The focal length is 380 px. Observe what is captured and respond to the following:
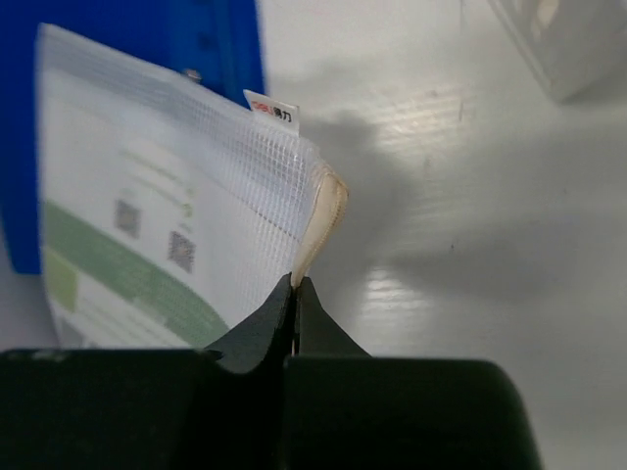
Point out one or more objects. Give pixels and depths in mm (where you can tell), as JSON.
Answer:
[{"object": "clear mesh pouch", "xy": [176, 195]}, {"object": "blue folder", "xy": [220, 49], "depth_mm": 192}]

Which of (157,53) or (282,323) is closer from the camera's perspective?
(282,323)

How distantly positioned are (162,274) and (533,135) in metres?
0.207

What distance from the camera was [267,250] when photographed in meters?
0.185

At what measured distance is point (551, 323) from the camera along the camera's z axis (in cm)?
17.0

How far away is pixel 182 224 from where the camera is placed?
21.5 cm

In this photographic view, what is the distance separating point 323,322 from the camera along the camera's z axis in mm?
97

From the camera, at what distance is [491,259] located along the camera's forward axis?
0.174 meters

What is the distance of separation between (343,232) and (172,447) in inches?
6.72

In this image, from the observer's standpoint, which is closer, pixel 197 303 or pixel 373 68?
pixel 373 68

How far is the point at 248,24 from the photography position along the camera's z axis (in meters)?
0.189

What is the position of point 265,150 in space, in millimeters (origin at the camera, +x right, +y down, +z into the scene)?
(-22, -40, 176)

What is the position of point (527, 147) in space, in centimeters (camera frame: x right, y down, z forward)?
(9.0, -3.8, 15.9)

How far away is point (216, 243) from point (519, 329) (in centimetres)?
15.6

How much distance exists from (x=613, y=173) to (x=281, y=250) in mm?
140

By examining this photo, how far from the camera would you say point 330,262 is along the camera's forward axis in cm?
20.3

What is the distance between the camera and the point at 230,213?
0.643 feet

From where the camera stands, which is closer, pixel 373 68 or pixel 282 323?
pixel 282 323
